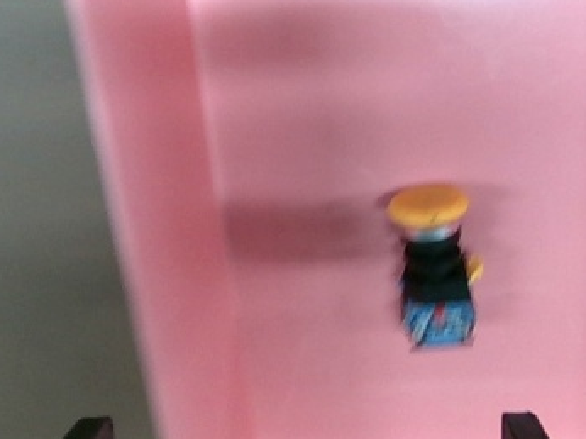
> Which side of the toy figurine do I put my fingers on to slide it farther from the gripper, right or left, in the camera view?
Left.
> From the camera's perspective, if the gripper moves sideways to knock the toy figurine aside, is the gripper side closest to the toy figurine its left or right?
Right.
